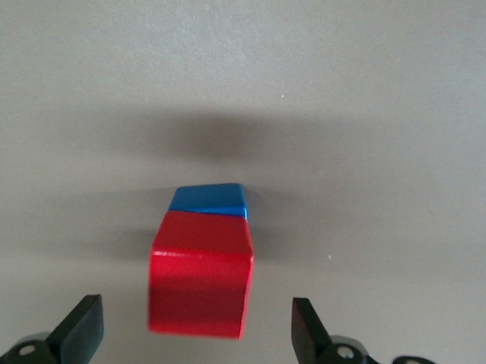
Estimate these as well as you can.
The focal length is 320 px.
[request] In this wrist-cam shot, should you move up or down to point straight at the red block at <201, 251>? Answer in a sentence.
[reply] In this camera frame, the fingers aim at the red block at <201, 251> once they move up.
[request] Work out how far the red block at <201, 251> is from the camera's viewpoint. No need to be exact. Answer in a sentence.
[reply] The red block at <201, 251> appears at a camera distance of 5 inches.
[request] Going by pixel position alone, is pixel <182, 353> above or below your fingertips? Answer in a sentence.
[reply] In the picture, pixel <182, 353> is below the fingertips.
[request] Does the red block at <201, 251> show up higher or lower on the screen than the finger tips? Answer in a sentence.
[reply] The red block at <201, 251> is higher in the picture.
